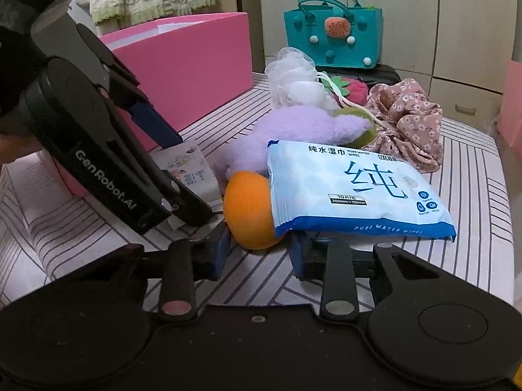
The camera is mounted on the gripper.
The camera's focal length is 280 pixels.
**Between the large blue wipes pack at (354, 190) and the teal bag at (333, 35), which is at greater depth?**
the teal bag

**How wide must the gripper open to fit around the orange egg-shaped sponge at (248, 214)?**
2.6 centimetres

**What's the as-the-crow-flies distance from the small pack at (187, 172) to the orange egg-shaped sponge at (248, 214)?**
7.8 centimetres

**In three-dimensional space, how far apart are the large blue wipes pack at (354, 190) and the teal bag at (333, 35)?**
75.6 centimetres

